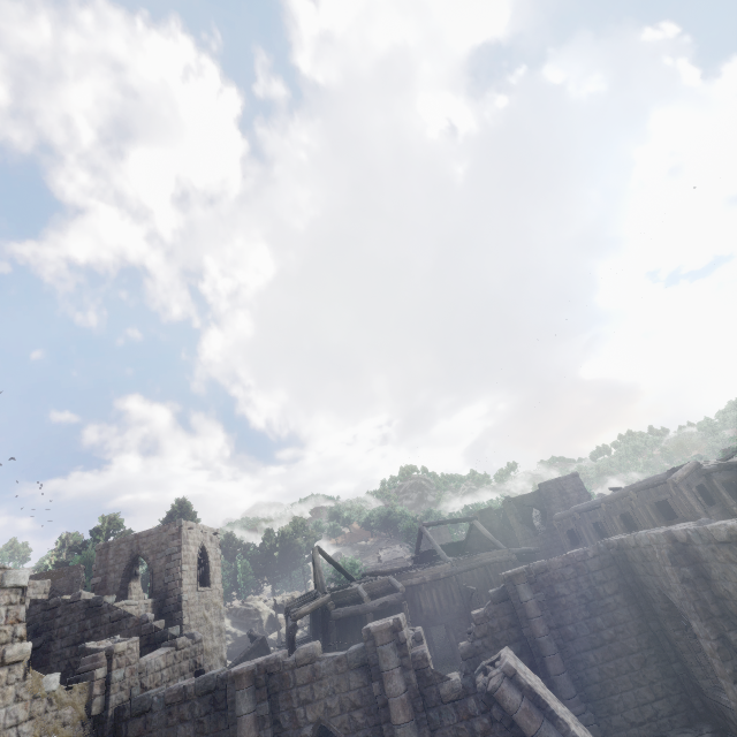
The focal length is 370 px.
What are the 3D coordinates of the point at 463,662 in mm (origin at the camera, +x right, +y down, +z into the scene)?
(3946, 12220, 15305)

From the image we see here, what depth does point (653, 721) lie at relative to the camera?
1335 centimetres

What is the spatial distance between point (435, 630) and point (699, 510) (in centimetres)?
2270

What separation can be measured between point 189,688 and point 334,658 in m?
4.95

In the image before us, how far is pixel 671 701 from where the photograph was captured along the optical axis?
13.5 metres

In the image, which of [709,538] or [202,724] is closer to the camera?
[709,538]

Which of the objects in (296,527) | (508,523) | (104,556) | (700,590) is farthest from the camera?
(296,527)

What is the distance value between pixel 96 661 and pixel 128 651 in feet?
3.47

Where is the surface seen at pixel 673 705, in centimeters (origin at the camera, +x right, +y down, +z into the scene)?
(1112, 1230, 1345)

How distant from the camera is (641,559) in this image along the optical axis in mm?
13945

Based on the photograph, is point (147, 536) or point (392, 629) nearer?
point (392, 629)

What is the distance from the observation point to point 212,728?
37.7ft

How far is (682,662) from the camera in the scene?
13.6 meters

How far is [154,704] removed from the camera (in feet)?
39.5

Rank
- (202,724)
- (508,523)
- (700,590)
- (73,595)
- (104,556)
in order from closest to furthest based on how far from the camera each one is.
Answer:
(700,590) → (202,724) → (73,595) → (104,556) → (508,523)

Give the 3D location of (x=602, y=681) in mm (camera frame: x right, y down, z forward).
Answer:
(8963, 11958, 14094)

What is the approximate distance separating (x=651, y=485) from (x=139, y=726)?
23409 mm

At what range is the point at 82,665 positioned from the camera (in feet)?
40.8

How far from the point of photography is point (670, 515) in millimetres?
21969

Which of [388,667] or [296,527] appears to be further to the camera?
[296,527]

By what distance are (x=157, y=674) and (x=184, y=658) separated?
1769 millimetres

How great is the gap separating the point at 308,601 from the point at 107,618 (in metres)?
12.4

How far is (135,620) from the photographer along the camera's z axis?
17.9 meters
